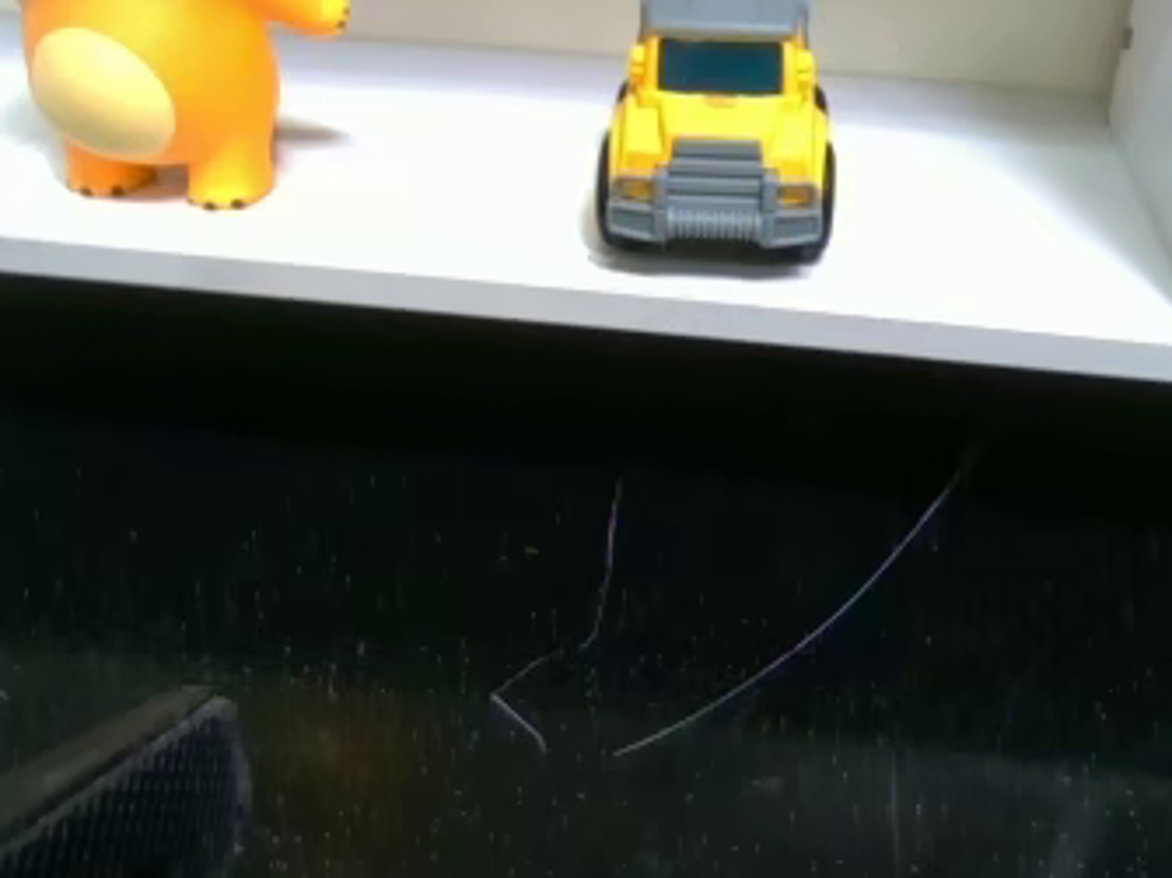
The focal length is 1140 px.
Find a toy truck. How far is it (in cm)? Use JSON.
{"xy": [715, 148], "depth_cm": 28.6}
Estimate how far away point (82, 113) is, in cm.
30.7
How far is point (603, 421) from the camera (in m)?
0.414
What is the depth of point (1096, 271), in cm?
32.2
